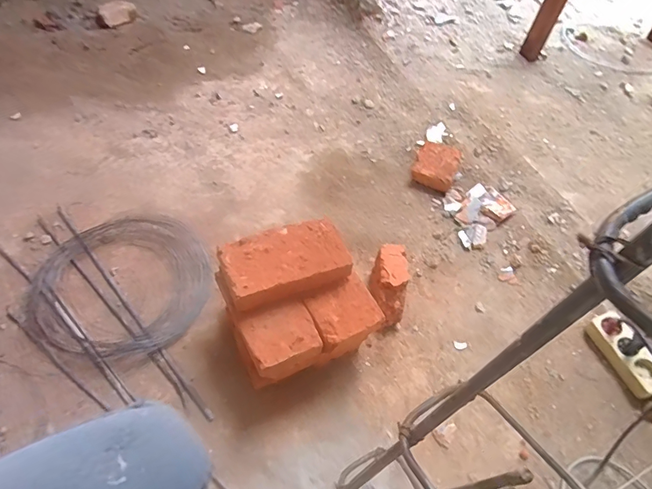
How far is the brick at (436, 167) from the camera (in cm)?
107.0
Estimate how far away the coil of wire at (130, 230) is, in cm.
80.0
